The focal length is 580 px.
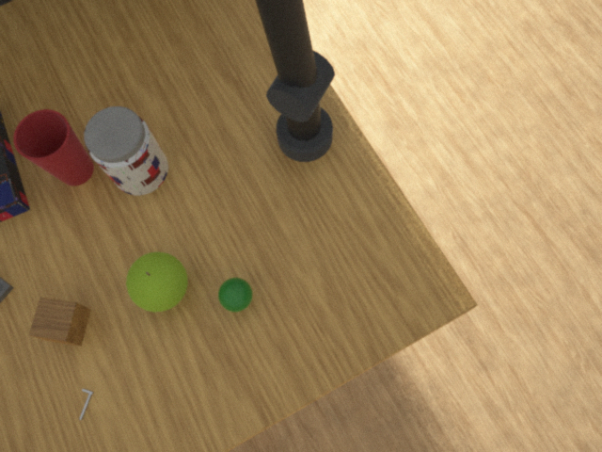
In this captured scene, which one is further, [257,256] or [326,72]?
[257,256]

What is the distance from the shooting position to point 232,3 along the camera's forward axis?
89.2cm

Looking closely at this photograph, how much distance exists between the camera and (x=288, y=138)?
0.772 metres

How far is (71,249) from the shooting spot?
2.535ft

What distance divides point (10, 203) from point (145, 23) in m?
0.339

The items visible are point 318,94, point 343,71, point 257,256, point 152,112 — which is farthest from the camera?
point 343,71

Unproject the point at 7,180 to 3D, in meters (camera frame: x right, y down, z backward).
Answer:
(-0.389, -0.060, -0.768)

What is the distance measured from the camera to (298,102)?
0.653m

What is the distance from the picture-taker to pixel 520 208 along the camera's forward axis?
5.533ft

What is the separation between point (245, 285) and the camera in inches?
27.90

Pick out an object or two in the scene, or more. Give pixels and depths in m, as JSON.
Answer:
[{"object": "cube", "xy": [60, 321], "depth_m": 0.693}, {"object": "jar", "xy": [126, 150], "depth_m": 0.688}, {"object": "ball", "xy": [235, 294], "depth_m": 0.699}, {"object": "cup", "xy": [46, 139], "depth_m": 0.764}]

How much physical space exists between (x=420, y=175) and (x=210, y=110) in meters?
1.026

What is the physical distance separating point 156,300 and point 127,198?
0.583 feet

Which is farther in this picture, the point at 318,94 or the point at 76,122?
the point at 76,122

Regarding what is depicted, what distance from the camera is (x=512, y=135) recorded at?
1.764 m

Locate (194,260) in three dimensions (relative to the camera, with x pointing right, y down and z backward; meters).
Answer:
(-0.140, 0.045, -0.760)

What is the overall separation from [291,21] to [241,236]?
30.6 centimetres

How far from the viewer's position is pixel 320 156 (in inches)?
31.20
